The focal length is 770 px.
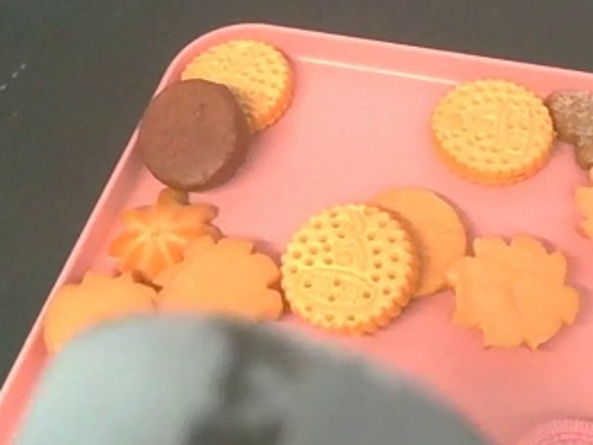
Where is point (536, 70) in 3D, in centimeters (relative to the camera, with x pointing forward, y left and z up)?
(30.8, -9.6, 6.1)

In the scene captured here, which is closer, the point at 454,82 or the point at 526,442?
the point at 526,442

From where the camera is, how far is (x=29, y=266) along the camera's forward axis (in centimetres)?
30.1

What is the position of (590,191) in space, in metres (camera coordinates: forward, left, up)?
(0.274, -0.104, 0.011)

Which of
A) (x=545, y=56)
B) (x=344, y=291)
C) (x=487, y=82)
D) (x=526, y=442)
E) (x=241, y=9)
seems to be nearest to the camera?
(x=526, y=442)

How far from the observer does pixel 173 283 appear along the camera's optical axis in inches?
10.64

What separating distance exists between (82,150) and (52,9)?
0.311ft

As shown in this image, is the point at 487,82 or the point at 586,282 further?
the point at 487,82

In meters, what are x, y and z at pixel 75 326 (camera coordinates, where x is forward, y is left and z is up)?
(0.263, 0.075, -0.035)

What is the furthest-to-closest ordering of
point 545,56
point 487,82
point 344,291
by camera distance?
point 545,56
point 487,82
point 344,291

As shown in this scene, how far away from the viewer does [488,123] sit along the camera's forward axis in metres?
0.297

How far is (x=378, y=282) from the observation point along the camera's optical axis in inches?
10.25

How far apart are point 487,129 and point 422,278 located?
0.069m

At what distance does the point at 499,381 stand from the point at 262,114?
0.138m

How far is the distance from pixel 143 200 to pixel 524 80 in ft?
0.528

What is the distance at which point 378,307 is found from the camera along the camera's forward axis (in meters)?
0.257

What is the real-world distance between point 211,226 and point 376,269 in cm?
6.8

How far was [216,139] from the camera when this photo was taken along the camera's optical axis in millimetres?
291

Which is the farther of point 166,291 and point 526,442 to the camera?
point 166,291

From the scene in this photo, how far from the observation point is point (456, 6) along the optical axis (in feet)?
1.143

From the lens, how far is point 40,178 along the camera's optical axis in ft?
1.061

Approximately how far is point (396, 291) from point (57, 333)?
115 mm

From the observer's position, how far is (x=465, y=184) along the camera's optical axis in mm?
295
